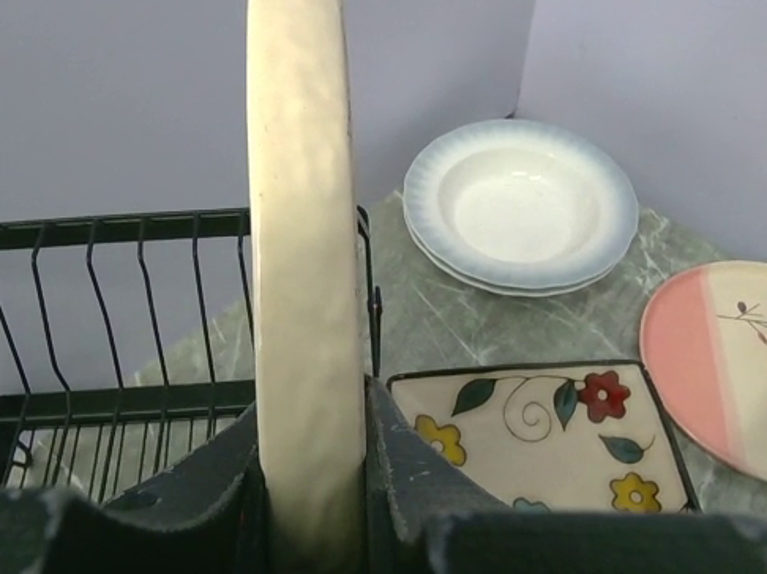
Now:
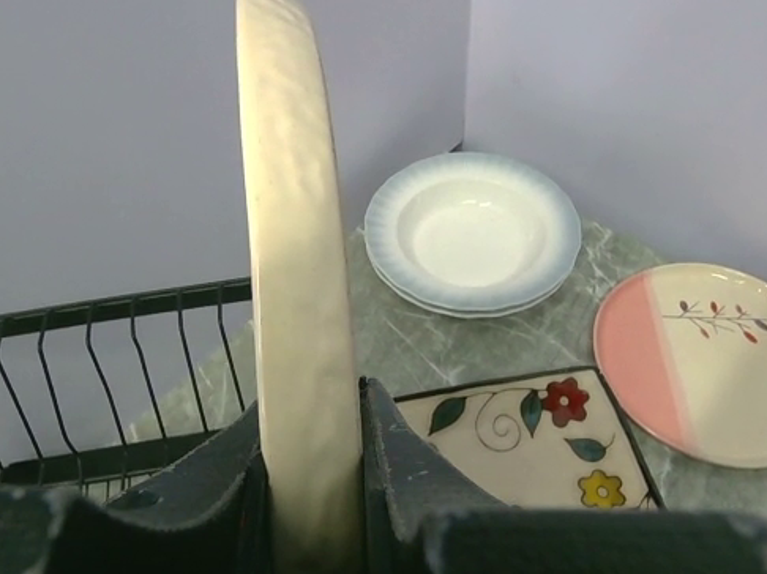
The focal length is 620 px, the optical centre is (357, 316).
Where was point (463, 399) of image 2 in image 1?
[492, 382]
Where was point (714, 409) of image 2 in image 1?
[766, 421]
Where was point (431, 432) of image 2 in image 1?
[455, 414]
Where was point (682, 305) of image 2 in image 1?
[740, 306]
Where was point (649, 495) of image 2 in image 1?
[688, 506]
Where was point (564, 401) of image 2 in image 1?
[602, 395]
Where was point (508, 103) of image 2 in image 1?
[571, 72]
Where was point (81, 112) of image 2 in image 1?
[108, 15]
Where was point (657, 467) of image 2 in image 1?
[698, 477]
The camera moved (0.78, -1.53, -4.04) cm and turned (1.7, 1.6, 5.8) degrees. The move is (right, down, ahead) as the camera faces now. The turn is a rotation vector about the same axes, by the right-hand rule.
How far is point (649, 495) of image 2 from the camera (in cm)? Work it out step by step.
In image 1: (688, 506)
Lens distortion: small
Corrected for the turn = (688, 506) rotated by (-1.7, -1.6, -5.8) degrees = (687, 490)
Parallax in x = 687 − 649 = 38 px
Pixels from centre = 687 − 357 = 330 px
Depth = (focal length × move right − pixels from centre × move ahead) / parallax = (620 × 0.78 − 330 × (-4.04)) / 38 = (483.6 − (-1333.2)) / 38 = 1816.8 / 38 = 47.8 cm
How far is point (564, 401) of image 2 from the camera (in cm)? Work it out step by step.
In image 1: (602, 395)
Lens distortion: small
Corrected for the turn = (602, 395) rotated by (-1.7, -1.6, -5.8) degrees = (591, 389)
Parallax in x = 591 − 564 = 27 px
Pixels from centre = 591 − 357 = 234 px
Depth = (focal length × move right − pixels from centre × move ahead) / parallax = (620 × 0.78 − 234 × (-4.04)) / 27 = (483.6 − (-945.36)) / 27 = 1428.96 / 27 = 52.9 cm
